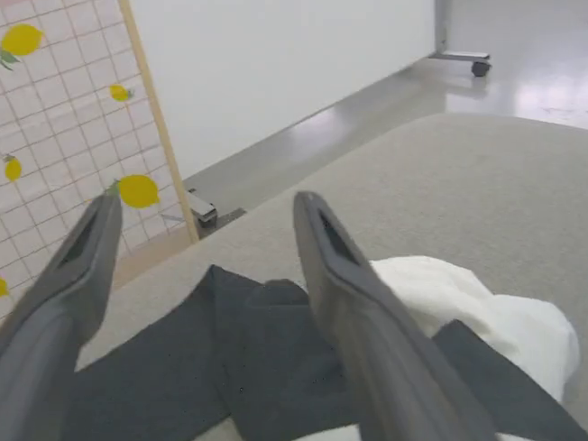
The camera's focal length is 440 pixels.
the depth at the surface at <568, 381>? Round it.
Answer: 29 cm.
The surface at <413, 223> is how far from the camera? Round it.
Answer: 43 cm.
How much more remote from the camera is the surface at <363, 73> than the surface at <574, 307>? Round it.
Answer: 122 cm.
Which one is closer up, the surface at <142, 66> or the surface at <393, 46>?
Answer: The surface at <142, 66>.
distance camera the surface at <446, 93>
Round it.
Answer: 166 cm.
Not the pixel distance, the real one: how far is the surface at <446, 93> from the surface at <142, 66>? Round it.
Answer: 119 cm.
